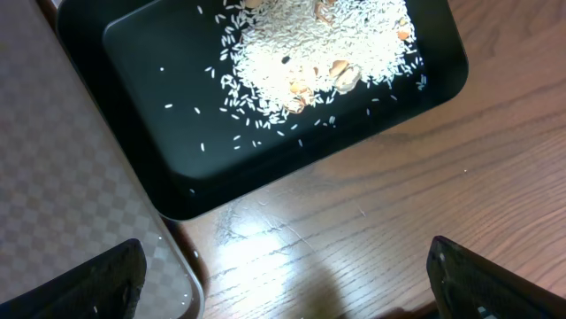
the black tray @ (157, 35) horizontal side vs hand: left
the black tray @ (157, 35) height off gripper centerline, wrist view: up: 6 cm
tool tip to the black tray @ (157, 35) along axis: 20 cm
